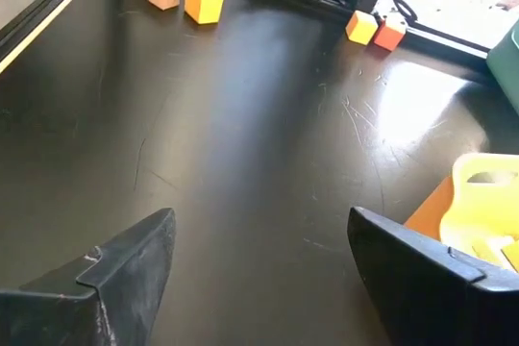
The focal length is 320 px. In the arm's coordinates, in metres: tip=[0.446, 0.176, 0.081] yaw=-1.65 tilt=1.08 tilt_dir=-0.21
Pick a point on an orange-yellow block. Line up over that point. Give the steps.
Orange-yellow block: at (361, 27)
Going straight down, the gripper lands at: (219, 307)
Offset right in the image ≈ 0.179 m
Offset up in the image ≈ 0.383 m
Image right, in the arm's axes = (cos(yaw), sin(yaw)) = (cos(-1.65), sin(-1.65)) = (-0.079, -0.997)
Image up, in the arm's axes = (-sin(yaw), cos(yaw)) = (0.997, -0.079)
Move = offset right × image right + offset up × image up = 0.179 × (-0.079, -0.997) + 0.383 × (0.997, -0.079) = (0.368, -0.209) m
Goal = tip + move = (0.446, 0.176) + (0.368, -0.209) = (0.814, -0.033) m
Length of the move = √(0.368² + (-0.209)²) = 0.423 m
Lined up before the move (within 0.02 m)? 0.423 ≥ 0.02, so no
